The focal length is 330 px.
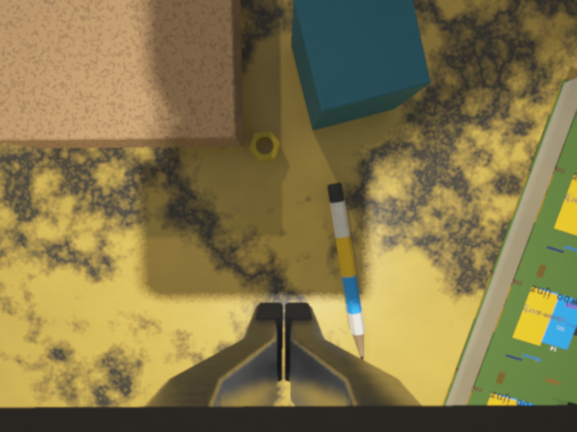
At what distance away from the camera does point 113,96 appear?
6.58 inches

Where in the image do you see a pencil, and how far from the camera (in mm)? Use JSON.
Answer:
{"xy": [347, 265], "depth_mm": 203}

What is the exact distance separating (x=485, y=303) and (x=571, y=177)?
88 millimetres

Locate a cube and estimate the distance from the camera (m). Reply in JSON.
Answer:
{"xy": [356, 57], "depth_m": 0.151}

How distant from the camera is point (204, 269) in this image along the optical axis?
0.692 feet

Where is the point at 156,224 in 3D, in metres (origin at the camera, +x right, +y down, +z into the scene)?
(-0.083, 0.005, 0.208)

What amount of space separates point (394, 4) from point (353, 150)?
0.08 meters

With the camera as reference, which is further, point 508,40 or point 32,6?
point 508,40

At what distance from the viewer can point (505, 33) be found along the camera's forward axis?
0.20 meters

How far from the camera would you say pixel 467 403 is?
19.9cm

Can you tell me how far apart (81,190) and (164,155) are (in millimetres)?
56

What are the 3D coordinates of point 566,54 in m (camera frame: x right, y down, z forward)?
(0.170, -0.099, 0.203)

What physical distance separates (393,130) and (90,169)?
0.19 metres

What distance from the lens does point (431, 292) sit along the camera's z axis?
0.21m

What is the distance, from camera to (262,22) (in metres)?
0.20

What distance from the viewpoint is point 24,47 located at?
0.16 metres

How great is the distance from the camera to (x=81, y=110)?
0.17 metres

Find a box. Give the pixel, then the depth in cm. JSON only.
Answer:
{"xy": [121, 73], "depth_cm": 16.6}

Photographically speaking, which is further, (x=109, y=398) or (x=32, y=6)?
(x=109, y=398)

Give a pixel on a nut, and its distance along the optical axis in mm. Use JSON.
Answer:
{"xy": [261, 137], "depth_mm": 196}
